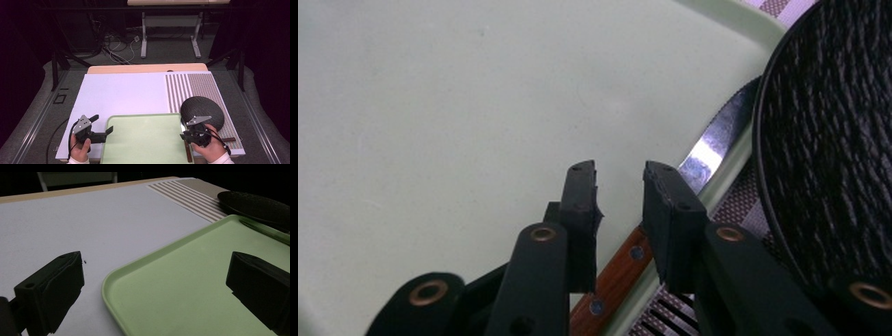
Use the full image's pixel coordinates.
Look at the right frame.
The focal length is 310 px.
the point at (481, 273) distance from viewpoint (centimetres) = 14
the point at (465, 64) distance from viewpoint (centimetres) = 18
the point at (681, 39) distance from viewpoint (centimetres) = 17
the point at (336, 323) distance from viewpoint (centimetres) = 15
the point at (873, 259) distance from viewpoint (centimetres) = 12
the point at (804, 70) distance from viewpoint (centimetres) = 14
